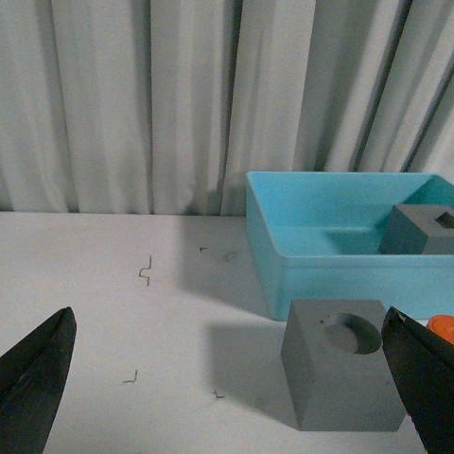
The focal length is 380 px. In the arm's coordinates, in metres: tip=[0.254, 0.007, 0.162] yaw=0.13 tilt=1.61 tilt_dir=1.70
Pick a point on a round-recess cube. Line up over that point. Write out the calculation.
Round-recess cube: pixel (342, 375)
Where the gripper would land: below the image
Error right in the image ≈ 0.121 m
Error up in the image ≈ 0.131 m
Image right, in the arm's axes = (cos(yaw), sin(yaw)) = (cos(0.13), sin(0.13)) = (0.992, 0.130)
Image up, in the arm's axes = (-sin(yaw), cos(yaw)) = (-0.130, 0.992)
Move = error right × image right + error up × image up = 0.121 × (0.992, 0.130) + 0.131 × (-0.130, 0.992) = (0.103, 0.146) m
New position = tip + move = (0.254, 0.007) + (0.103, 0.146) = (0.357, 0.153) m
Distance to move = √(0.103² + 0.146²) = 0.179 m
Already lined up (within 0.02 m)? 0.179 ≥ 0.02, so no
